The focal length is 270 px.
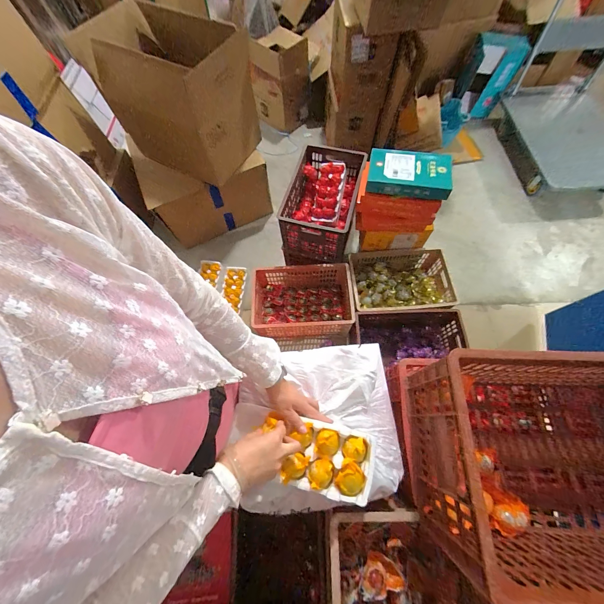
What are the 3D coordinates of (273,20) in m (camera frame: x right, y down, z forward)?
(-0.193, -1.908, 1.838)

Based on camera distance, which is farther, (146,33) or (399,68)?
(399,68)

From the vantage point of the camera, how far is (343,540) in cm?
62.1

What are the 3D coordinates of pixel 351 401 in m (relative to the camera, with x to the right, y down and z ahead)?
(0.112, 0.226, 0.616)

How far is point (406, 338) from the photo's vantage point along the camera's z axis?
135.6 centimetres

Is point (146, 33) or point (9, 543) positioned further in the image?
point (146, 33)

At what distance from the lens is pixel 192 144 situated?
128.2cm

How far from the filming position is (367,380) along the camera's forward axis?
0.61m

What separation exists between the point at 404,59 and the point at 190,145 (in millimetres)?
1101

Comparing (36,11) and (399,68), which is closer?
(399,68)

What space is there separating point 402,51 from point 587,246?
146.5 centimetres

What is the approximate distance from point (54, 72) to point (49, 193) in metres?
1.35

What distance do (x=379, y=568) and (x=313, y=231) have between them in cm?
106.2

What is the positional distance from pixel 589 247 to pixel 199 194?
87.33 inches

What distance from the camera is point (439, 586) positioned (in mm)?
595

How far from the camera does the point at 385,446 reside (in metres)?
0.58

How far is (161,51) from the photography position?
119.7cm

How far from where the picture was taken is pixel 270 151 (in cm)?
205.6

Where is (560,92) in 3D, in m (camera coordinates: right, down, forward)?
(1.639, -1.329, 1.720)

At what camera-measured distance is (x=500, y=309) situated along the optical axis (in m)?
1.40

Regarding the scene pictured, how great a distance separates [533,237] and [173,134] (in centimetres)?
202.5

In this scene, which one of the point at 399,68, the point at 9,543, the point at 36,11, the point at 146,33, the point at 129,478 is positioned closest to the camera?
the point at 9,543

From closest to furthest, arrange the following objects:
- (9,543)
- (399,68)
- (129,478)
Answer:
(9,543), (129,478), (399,68)
